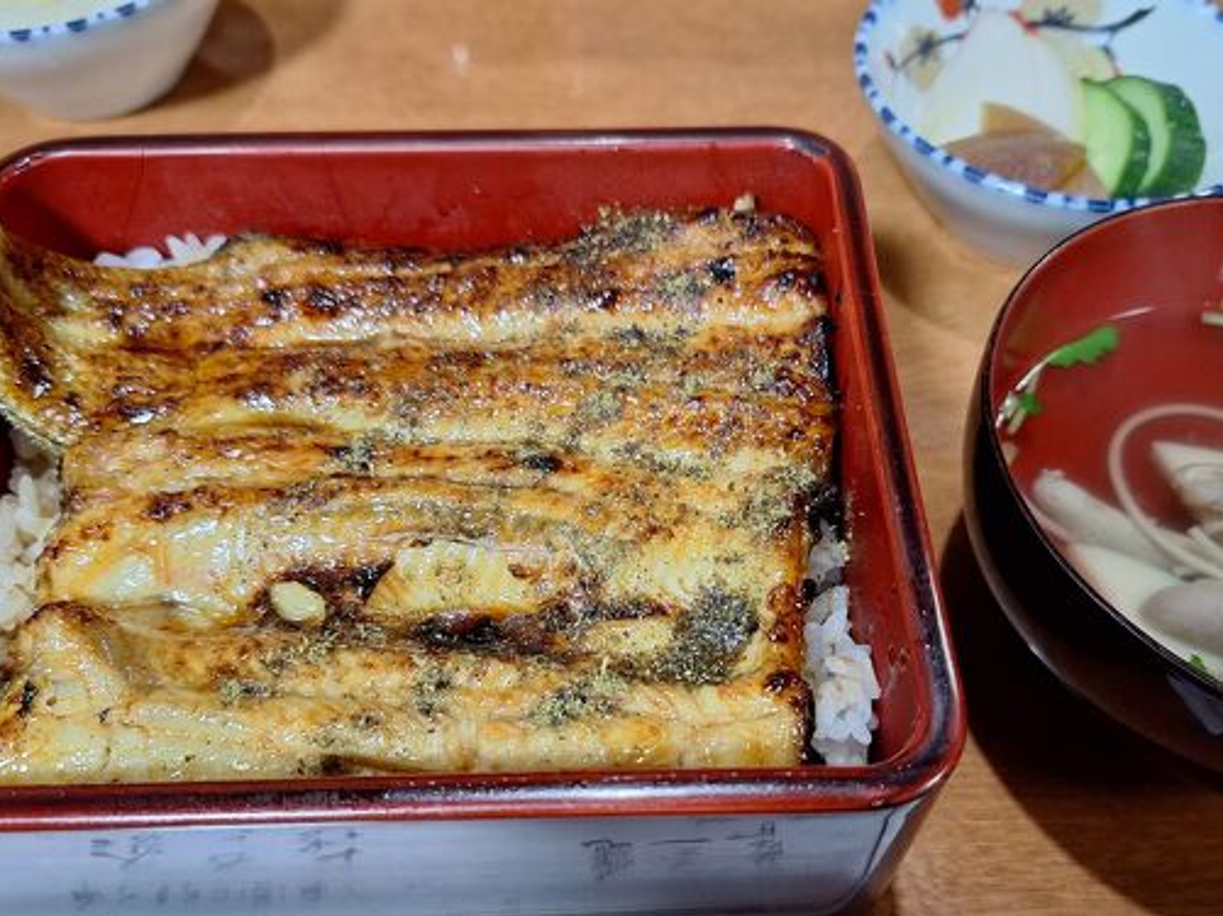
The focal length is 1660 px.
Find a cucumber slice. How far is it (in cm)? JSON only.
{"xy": [1165, 133], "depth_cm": 32.6}
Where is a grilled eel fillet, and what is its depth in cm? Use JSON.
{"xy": [408, 499], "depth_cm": 25.1}
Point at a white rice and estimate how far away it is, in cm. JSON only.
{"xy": [25, 541], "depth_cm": 26.4}
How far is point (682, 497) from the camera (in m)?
0.255
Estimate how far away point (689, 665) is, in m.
0.240
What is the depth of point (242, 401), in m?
0.265
